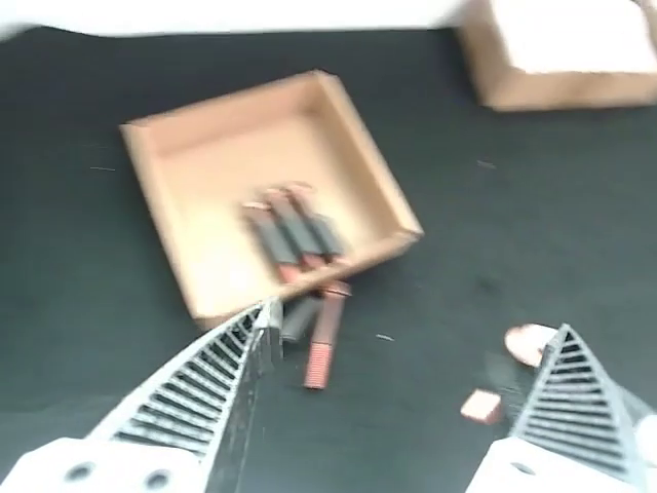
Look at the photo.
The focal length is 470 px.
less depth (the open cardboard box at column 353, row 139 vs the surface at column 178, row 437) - The surface at column 178, row 437
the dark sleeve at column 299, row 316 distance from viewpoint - 0.316 metres
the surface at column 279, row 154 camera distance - 0.357 metres
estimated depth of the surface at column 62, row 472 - 0.069 metres
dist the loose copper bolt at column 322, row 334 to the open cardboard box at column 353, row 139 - 0.144 metres
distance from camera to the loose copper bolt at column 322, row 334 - 0.312 metres
